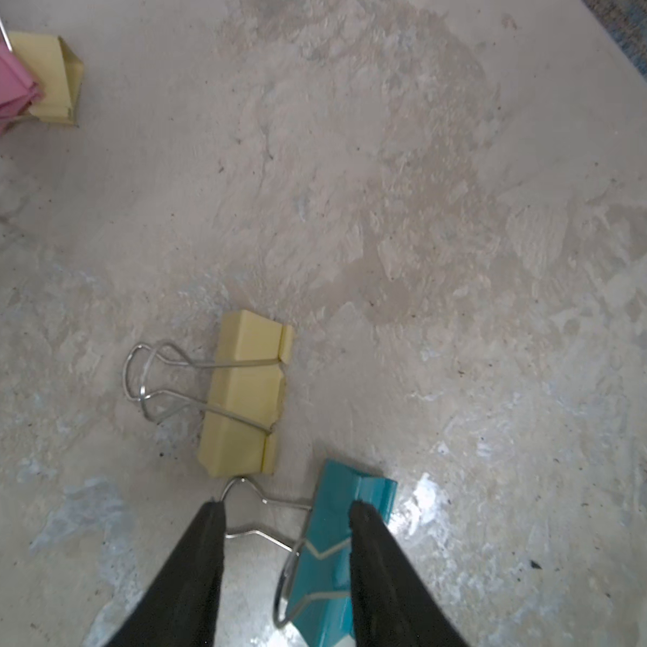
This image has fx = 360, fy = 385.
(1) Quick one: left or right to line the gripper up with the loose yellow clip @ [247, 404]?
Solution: left
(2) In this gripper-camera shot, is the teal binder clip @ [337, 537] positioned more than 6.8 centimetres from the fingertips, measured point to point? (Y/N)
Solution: N
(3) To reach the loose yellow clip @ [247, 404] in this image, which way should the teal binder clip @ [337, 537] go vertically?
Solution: up
